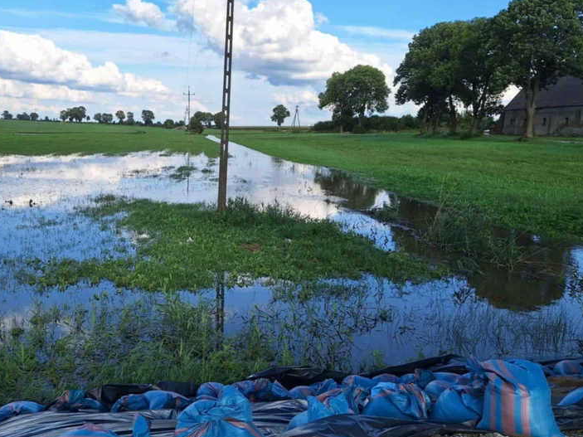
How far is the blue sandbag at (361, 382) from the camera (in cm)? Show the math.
Edge pixels: (344, 378), (375, 385)
Actual size ~ 25.3 cm
Size in the image = sqrt((375 - 344)**2 + (385 - 378)**2) = 32 px
Focal length ~ 520 px
Distance from the camera = focal length * actual size / size in the image = 520 * 25.3 / 32 = 411.1 cm
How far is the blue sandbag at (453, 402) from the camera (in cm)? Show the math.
Edge pixels: (431, 405), (482, 405)
Actual size ~ 34.6 cm
Size in the image = 482 - 431 = 51 px
Distance from the camera = focal length * actual size / size in the image = 520 * 34.6 / 51 = 352.8 cm
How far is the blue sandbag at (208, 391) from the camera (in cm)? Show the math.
Edge pixels: (196, 390), (222, 390)
Actual size ~ 20.0 cm
Size in the image = 222 - 196 = 26 px
Distance from the camera = focal length * actual size / size in the image = 520 * 20.0 / 26 = 400.0 cm
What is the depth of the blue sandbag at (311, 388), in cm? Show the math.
Edge pixels: (289, 396), (337, 384)
Actual size ~ 40.0 cm
Size in the image = sqrt((337 - 289)**2 + (396 - 384)**2) = 49 px
Distance from the camera = focal length * actual size / size in the image = 520 * 40.0 / 49 = 424.5 cm
